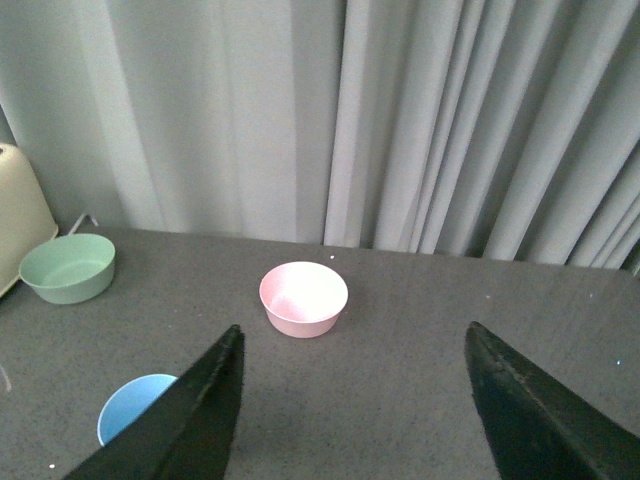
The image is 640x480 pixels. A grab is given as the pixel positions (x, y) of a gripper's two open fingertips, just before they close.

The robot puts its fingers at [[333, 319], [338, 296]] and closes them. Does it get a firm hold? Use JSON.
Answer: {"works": false, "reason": "too_narrow"}

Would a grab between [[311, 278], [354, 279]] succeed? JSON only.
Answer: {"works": false, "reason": "finger_hits_object"}

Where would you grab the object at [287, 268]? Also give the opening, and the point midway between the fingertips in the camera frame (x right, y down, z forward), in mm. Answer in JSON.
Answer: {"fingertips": [[318, 306], [352, 308]], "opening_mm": 48, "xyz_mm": [22, 89, 566]}

